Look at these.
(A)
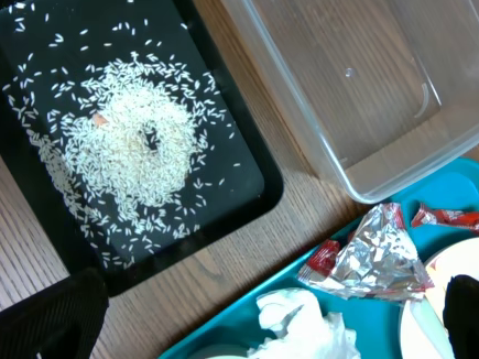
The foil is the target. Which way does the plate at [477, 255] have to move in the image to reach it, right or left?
Left
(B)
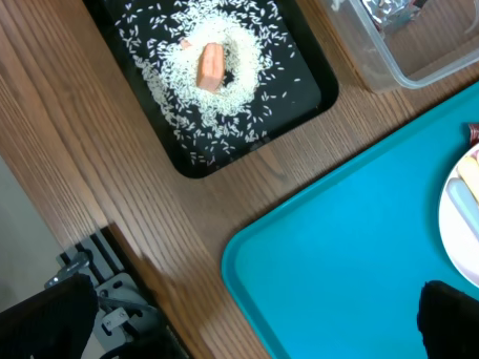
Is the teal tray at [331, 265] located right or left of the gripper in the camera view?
Right
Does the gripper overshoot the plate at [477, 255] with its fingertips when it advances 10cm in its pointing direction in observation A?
No
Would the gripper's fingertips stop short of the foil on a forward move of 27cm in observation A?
No
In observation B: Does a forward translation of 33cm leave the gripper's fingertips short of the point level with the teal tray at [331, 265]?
No
